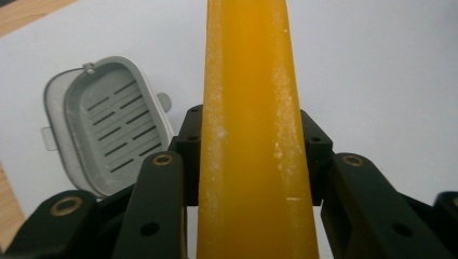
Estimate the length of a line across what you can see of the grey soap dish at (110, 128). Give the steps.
Real size ~ 9.1 cm
Opposite edges: (63, 161), (144, 77)
Size in the image = sqrt((144 - 63)**2 + (161 - 77)**2) = 117 px
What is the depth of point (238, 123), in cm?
7.6
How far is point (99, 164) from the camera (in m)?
0.212
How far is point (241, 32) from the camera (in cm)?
8.5
